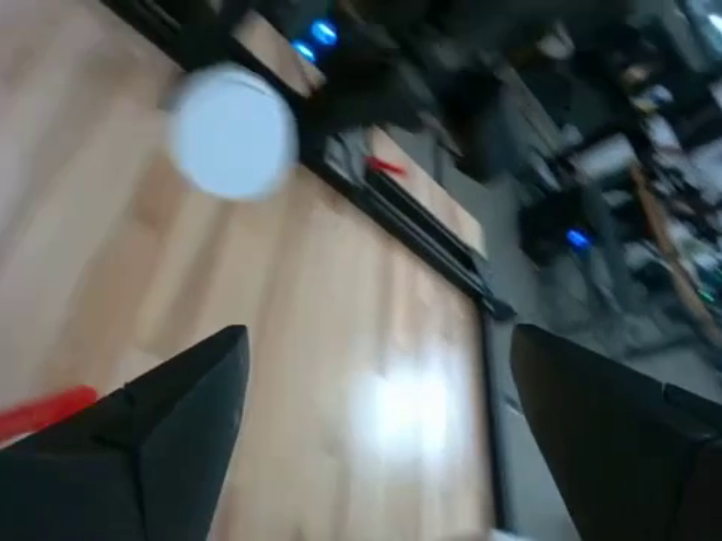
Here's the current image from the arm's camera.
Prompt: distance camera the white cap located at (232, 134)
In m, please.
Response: It's about 0.148 meters away.

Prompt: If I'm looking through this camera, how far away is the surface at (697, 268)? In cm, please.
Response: About 354.6 centimeters.

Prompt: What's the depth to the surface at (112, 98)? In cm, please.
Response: Roughly 39.0 centimeters.

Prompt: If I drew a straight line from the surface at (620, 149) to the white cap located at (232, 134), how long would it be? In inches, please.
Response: 186.1 inches

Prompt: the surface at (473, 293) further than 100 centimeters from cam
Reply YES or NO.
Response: NO

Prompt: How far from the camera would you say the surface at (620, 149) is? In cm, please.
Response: 419.3 centimeters, roughly.

